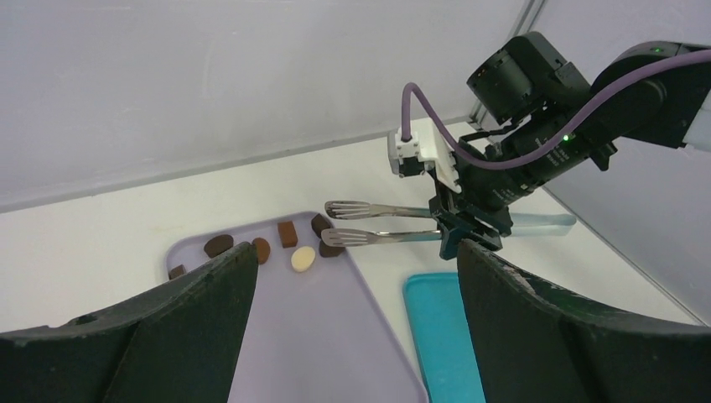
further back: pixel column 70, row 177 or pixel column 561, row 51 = Pixel column 561, row 51
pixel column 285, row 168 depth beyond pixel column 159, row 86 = 5 in
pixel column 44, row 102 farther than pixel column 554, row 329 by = 13 in
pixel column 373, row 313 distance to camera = 18 in
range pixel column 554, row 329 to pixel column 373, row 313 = 15 in
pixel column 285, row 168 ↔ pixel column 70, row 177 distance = 11 in
